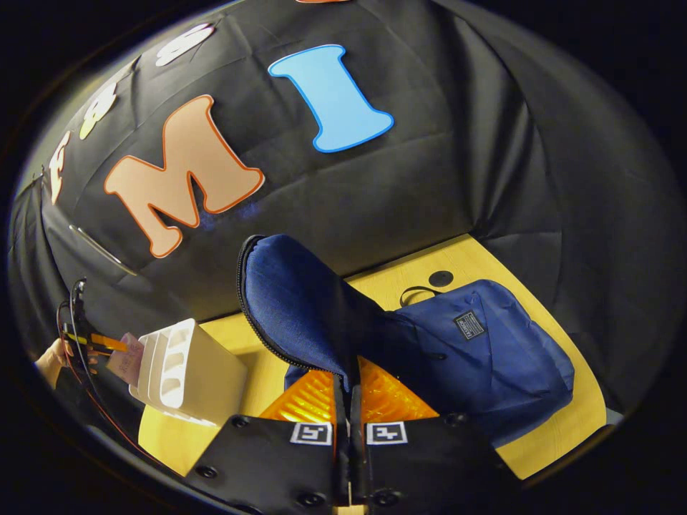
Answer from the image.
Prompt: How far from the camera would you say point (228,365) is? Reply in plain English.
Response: The depth is 42.0 centimeters.

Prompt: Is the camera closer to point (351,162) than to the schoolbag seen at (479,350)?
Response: No.

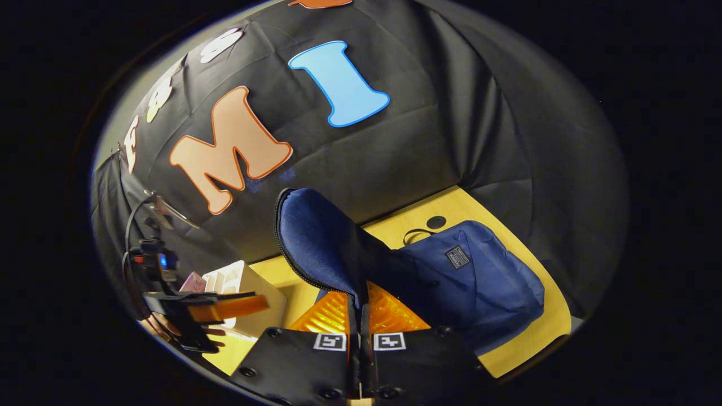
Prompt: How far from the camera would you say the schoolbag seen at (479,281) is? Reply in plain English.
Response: The depth is 24.7 centimeters.

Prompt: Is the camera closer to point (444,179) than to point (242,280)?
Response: No.

